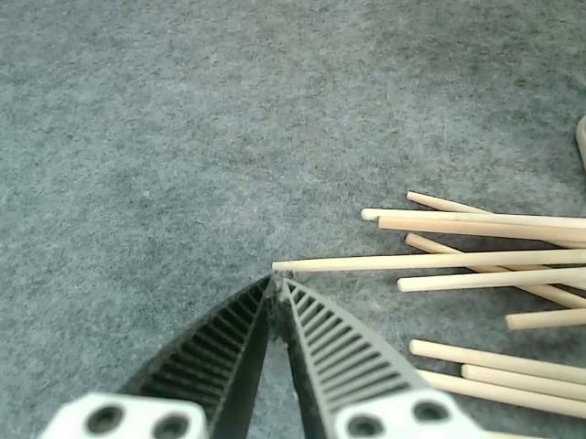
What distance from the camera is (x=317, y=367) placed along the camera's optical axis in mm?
92

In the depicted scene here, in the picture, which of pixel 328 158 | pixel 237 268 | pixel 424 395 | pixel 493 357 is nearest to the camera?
pixel 424 395

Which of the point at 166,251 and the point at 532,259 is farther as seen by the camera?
the point at 166,251

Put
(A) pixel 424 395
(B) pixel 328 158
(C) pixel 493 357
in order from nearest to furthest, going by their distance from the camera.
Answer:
(A) pixel 424 395, (C) pixel 493 357, (B) pixel 328 158

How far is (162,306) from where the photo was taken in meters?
0.190

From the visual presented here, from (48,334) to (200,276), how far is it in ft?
0.244

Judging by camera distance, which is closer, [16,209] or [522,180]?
[522,180]

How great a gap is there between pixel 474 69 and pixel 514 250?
4.34 inches

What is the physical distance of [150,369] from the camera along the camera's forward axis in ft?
0.282

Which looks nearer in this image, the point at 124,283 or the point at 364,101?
the point at 124,283

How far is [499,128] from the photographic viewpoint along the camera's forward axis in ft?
0.693

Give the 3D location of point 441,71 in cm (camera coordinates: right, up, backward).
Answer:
(8.5, 8.3, -23.6)

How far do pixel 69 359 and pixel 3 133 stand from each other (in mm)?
162

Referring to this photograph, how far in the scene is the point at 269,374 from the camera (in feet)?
0.551

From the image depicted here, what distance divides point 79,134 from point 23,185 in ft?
0.139

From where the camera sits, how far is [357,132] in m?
0.223

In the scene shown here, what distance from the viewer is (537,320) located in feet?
0.514

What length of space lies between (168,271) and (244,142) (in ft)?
0.268

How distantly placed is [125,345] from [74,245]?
0.064 meters

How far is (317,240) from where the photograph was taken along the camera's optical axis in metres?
0.195

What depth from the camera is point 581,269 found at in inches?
6.48

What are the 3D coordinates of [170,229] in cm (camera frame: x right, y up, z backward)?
(-6.2, -0.6, -20.9)

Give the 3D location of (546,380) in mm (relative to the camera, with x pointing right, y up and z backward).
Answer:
(92, -59, -150)
